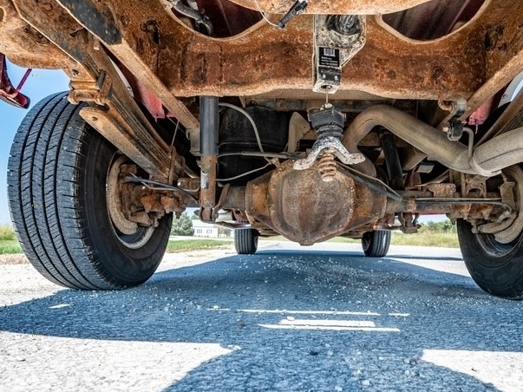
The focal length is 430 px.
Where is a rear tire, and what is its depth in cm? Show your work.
Position in the image: (75, 205)
Endpoints: (29, 113), (117, 288)
Size in pixels = sqrt((117 - 29)^2 + (288 - 113)^2) = 196 px
Real size ≈ 68.0 cm
Depth = focal length * real size / size in pixels = 430 * 68.0 / 196 = 149.2 cm
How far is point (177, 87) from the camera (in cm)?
124.9
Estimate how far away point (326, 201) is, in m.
1.580
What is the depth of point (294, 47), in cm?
120.7
